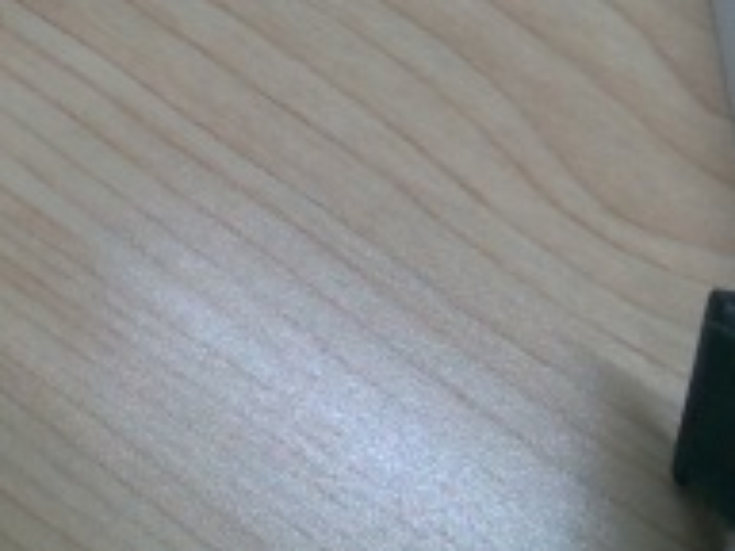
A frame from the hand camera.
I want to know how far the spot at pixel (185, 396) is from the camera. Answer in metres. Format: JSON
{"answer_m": 0.100}
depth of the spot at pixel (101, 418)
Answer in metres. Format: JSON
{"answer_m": 0.097}
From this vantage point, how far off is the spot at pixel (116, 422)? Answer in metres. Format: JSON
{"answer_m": 0.097}
